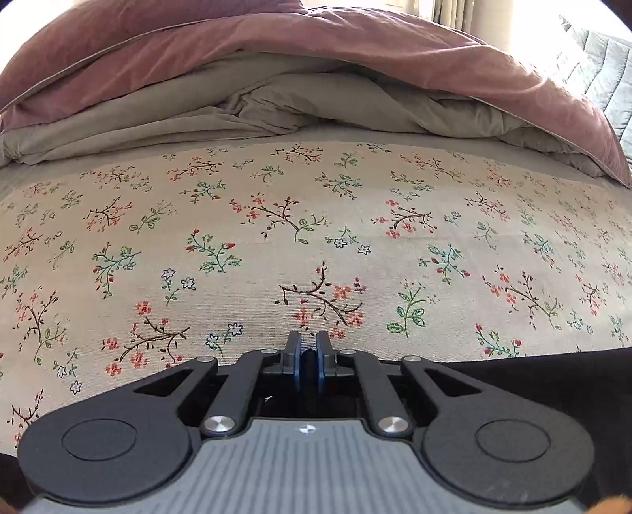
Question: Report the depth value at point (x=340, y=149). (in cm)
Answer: 32.4 centimeters.

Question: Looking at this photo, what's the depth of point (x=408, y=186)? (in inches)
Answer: 10.9 inches.

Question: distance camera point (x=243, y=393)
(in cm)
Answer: 7.3 centimeters.

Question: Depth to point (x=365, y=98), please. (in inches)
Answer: 13.8 inches.

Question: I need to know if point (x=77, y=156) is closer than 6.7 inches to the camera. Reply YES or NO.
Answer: NO.

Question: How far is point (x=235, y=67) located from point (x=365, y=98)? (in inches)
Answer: 7.2 inches.

